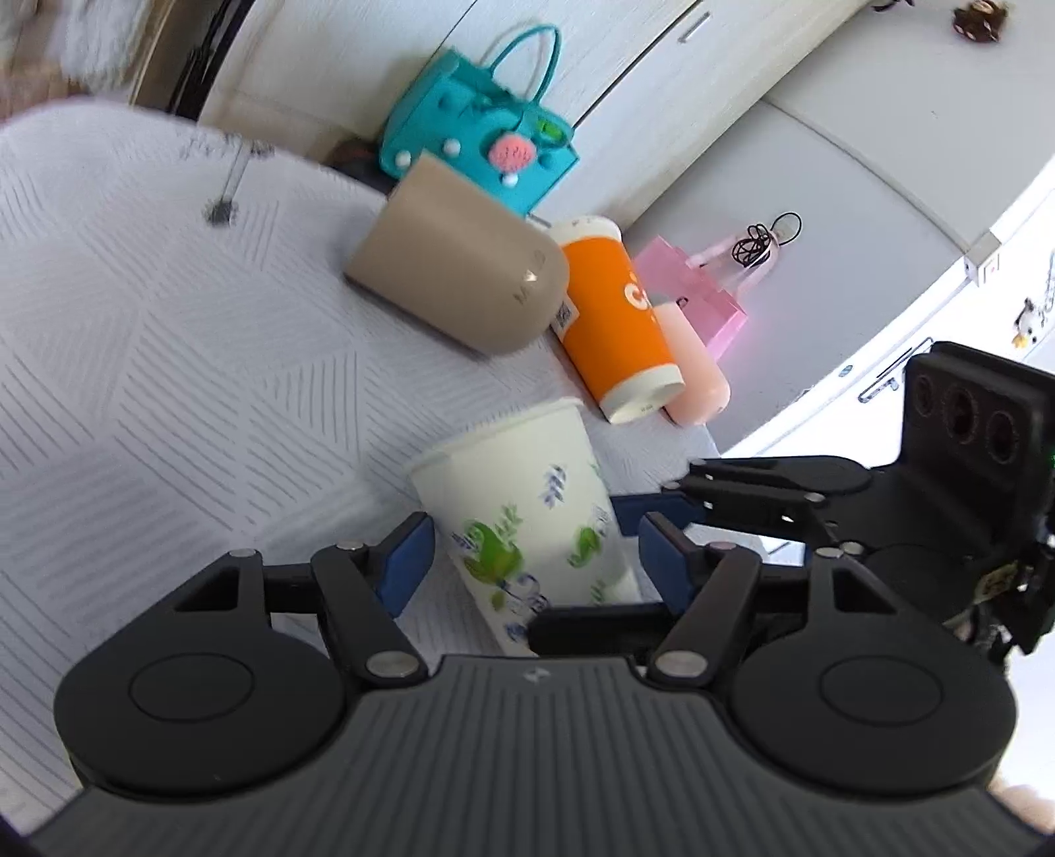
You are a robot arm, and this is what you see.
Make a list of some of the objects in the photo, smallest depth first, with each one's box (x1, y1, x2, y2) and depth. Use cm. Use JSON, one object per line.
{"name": "beige cup", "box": [345, 152, 568, 354], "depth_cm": 21.1}
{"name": "orange paper cup", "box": [550, 216, 684, 423], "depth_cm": 31.2}
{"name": "pink cup", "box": [649, 293, 731, 427], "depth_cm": 38.6}
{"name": "teal handbag", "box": [379, 24, 578, 215], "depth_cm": 69.6}
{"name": "white cabinet", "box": [444, 0, 692, 123], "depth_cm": 75.1}
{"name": "white cabinet", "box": [535, 0, 861, 227], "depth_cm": 83.4}
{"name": "pink bag", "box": [633, 235, 778, 359], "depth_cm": 91.6}

